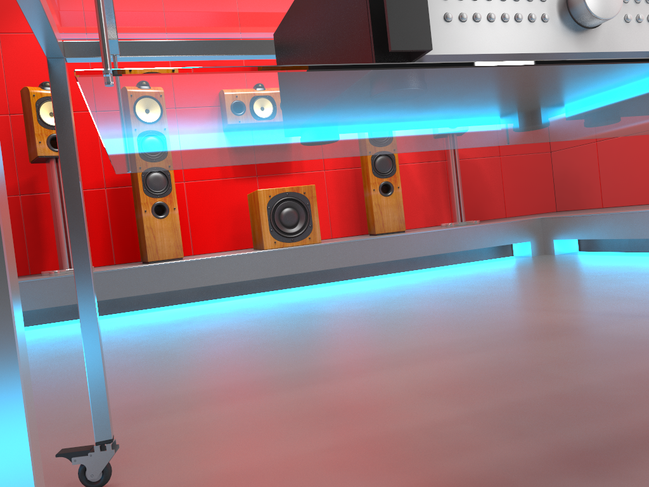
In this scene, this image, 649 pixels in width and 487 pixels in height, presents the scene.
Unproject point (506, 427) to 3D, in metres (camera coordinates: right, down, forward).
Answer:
(0.30, 0.30, 0.92)

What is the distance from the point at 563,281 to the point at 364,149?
1.87 meters

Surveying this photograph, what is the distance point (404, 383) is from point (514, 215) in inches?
145

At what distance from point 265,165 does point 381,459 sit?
327cm

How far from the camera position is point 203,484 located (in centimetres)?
83

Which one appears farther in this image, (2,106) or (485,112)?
(2,106)

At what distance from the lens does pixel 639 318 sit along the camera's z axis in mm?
1586

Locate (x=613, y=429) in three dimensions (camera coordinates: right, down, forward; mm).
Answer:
(444, 286, 865)

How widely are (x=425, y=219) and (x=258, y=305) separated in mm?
1987

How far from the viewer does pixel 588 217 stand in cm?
332

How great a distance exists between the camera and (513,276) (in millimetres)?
2815

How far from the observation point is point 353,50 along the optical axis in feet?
1.72

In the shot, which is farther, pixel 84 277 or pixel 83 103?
pixel 83 103

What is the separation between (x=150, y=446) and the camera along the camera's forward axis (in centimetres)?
101

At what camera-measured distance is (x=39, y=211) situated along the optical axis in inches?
139

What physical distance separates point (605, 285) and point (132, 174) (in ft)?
8.35

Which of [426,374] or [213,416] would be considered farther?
[426,374]

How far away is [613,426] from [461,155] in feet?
12.3

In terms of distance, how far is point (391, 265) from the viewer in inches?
142

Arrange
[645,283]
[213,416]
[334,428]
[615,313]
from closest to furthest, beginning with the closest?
[334,428] < [213,416] < [615,313] < [645,283]

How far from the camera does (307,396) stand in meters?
1.21

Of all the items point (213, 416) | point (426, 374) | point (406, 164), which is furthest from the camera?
point (406, 164)

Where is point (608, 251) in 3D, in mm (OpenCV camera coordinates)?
(1751, 49, 3470)
